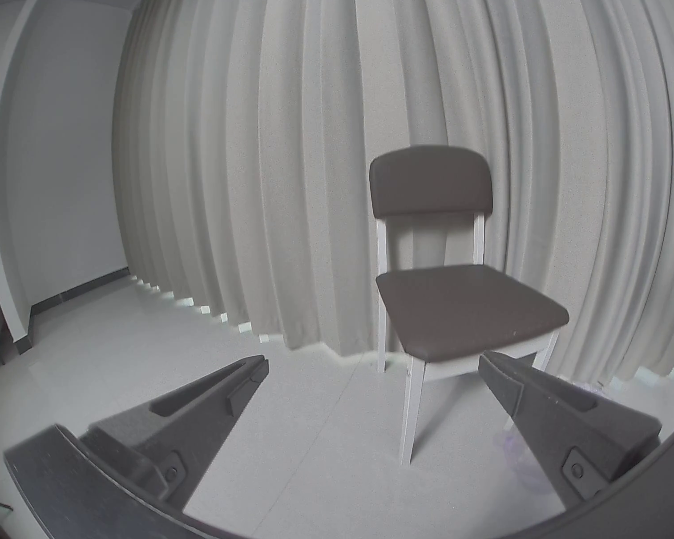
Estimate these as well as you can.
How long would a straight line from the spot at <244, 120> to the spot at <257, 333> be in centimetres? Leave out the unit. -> 93.1
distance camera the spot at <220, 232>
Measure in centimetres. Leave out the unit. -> 97.5
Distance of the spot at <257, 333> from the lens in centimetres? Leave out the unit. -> 110.0
